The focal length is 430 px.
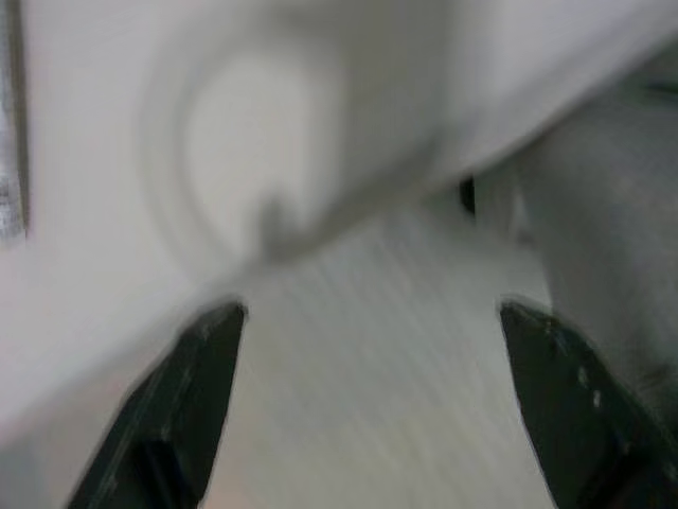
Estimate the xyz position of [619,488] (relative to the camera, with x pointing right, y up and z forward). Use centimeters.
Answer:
(4.4, -3.7, 6.8)

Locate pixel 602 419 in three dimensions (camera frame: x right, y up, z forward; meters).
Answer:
(0.042, -0.027, 0.069)

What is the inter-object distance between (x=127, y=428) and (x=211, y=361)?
0.022 meters

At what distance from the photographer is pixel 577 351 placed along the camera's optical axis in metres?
0.077

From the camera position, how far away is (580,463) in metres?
0.074

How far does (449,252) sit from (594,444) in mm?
747

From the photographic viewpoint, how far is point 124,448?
0.064 metres

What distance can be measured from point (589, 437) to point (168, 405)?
2.76 inches

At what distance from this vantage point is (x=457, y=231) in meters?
0.796

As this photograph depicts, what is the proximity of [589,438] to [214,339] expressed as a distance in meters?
0.071

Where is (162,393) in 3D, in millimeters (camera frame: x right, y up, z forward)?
(-30, -24, 72)

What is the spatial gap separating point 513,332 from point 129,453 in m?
0.084

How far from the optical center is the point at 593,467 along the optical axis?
0.231 ft

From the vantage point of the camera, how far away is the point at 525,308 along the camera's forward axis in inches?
3.93

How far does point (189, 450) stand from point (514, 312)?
7.4 centimetres

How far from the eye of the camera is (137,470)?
0.065 meters

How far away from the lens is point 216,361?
0.297 ft

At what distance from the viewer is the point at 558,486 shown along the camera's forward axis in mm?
78
